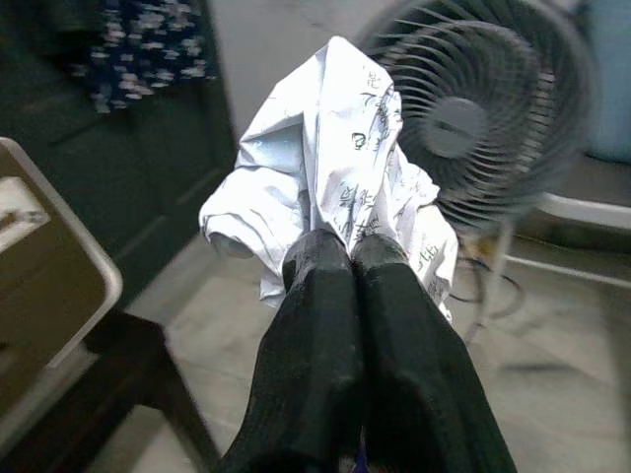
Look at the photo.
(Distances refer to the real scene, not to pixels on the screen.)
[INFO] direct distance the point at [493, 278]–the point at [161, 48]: 1.008 m
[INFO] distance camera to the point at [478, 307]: 1.025 m
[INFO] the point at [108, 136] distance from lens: 0.973 m
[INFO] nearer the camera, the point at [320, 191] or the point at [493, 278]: The point at [320, 191]
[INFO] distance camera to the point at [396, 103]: 0.113 m
